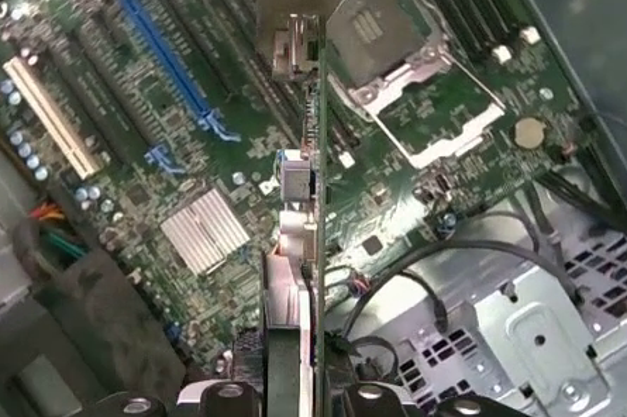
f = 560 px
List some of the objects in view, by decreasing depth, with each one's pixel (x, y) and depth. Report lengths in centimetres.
1. black cable: [541, 219]; 37.9 cm
2. black cable: [440, 310]; 37.9 cm
3. black cable: [392, 374]; 37.2 cm
4. black cable: [399, 265]; 36.5 cm
5. silver heatsink: [206, 231]; 36.0 cm
6. black cable: [26, 237]; 30.1 cm

